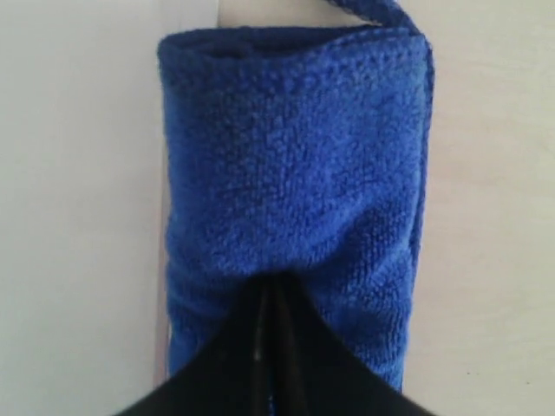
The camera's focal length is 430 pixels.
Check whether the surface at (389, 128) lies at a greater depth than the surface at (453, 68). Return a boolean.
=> false
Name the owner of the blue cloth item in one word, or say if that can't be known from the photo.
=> Unknown
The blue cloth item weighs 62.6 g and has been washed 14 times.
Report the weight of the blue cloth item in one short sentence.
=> The blue cloth item weighs 62.6 g.
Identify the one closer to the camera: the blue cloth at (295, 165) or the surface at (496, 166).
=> the blue cloth at (295, 165)
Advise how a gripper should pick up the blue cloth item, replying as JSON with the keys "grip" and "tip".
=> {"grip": "gentle pinch", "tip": "Pinch a fold of the soft fabric and lift slowly so the loose cord does not snag."}
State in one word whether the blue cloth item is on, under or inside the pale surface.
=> On
